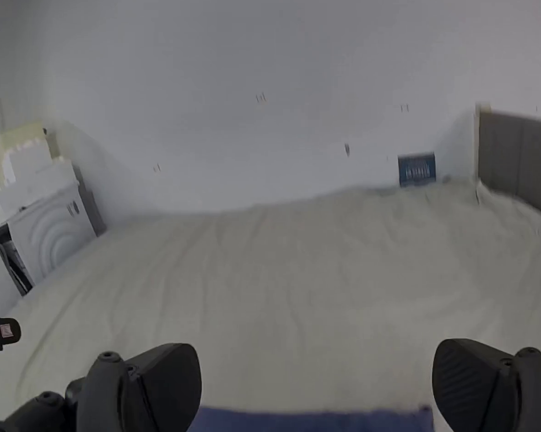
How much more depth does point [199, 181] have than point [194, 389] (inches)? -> by 47.9 in
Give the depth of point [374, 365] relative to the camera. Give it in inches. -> About 13.5 in from the camera.
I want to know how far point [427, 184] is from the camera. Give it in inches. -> Roughly 38.2 in from the viewpoint.
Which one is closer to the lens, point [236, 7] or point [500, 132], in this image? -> Going with point [500, 132].
